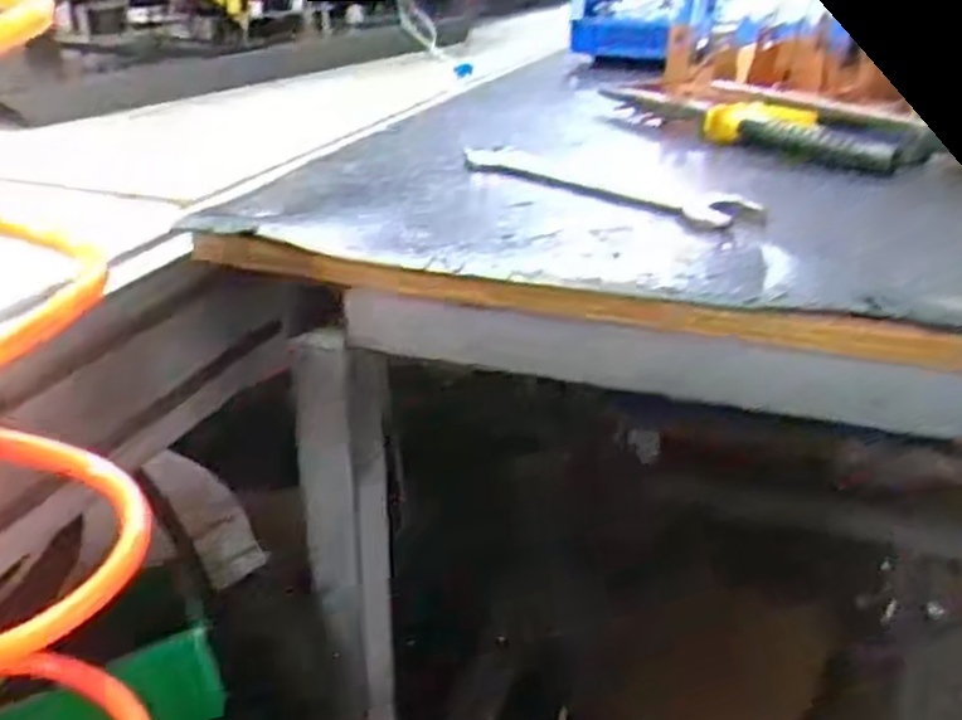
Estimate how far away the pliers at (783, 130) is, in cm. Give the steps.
Edges: (599, 92), (928, 157)
Physical span across the line of sight ≈ 19.1 cm
Span in pixels = √((928 - 599)² + (157 - 92)²) = 335 px
Focal length ≈ 930 px
Depth = focal length · physical span / span in pixels = 930 · 19.1 / 335 = 53.0 cm
